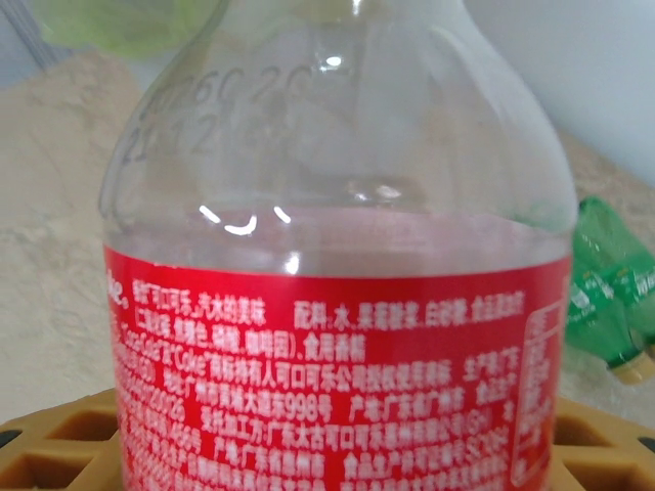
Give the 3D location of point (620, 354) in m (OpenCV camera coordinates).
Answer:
(0.249, 0.094, 0.336)

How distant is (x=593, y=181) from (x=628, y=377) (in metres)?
0.244

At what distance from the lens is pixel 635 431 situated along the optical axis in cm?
6.2

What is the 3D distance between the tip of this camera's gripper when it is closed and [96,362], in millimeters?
339

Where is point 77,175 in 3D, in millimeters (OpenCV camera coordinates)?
(-279, -76, 451)

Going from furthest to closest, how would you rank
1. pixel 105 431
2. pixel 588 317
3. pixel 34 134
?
pixel 34 134 → pixel 588 317 → pixel 105 431

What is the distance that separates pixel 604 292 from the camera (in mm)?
339

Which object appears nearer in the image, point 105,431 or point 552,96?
point 105,431

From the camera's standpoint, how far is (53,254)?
40.3cm

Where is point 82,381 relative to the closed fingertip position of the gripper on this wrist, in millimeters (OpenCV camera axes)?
(-211, 86, 253)

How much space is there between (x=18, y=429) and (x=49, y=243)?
1.370 ft

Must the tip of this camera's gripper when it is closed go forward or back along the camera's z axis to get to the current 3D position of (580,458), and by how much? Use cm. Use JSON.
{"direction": "back", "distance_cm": 3.8}

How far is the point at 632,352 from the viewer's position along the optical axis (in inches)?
13.19

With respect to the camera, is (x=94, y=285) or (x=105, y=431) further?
(x=94, y=285)

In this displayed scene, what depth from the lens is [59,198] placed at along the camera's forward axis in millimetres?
435

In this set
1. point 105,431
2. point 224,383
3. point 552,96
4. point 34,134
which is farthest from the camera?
point 552,96

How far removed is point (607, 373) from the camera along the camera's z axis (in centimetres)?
36.7

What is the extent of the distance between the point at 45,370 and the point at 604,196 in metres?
0.604

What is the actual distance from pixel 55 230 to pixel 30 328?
104 millimetres

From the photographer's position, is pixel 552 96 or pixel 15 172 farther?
pixel 552 96

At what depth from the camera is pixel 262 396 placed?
0.045 m

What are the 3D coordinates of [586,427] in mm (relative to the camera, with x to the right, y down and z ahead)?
(42, 29, 64)

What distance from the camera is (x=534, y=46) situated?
0.493 meters

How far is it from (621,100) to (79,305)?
0.618 m

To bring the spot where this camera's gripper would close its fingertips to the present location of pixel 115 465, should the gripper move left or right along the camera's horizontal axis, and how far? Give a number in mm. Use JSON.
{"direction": "left", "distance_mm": 31}

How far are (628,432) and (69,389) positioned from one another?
1.311 feet

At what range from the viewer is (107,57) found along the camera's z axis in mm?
546
